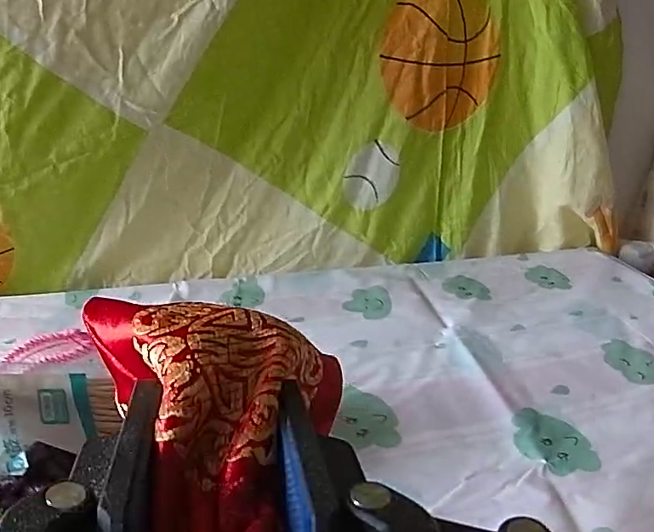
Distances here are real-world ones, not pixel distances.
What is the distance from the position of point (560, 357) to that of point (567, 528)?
162 mm

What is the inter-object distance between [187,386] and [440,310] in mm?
357

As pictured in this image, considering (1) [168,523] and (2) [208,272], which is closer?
(1) [168,523]

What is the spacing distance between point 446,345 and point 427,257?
19.1 cm

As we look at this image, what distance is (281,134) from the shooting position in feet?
1.648

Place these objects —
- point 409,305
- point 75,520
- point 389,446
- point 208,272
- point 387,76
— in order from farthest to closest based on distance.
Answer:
point 208,272 > point 387,76 > point 409,305 > point 389,446 > point 75,520

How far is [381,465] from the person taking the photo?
0.258 meters

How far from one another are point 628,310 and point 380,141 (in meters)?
0.286

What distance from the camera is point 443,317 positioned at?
0.424 metres

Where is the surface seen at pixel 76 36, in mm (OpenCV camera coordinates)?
(-225, -219, 415)

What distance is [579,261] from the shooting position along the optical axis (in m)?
0.519

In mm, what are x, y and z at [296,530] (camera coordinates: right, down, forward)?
(-3, 44, 79)

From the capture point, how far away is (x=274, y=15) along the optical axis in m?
0.449

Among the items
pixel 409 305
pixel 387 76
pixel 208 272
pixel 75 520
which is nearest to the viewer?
pixel 75 520

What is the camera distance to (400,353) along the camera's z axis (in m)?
0.372

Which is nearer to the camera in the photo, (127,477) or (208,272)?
(127,477)

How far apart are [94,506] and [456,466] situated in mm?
221

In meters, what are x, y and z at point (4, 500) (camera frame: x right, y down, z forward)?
(-0.145, 0.113, 0.192)

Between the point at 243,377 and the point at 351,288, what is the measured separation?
1.258ft

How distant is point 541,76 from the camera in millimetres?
489

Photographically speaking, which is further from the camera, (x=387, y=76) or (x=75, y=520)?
(x=387, y=76)

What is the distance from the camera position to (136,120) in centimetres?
45.8

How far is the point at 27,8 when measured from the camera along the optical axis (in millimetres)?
395
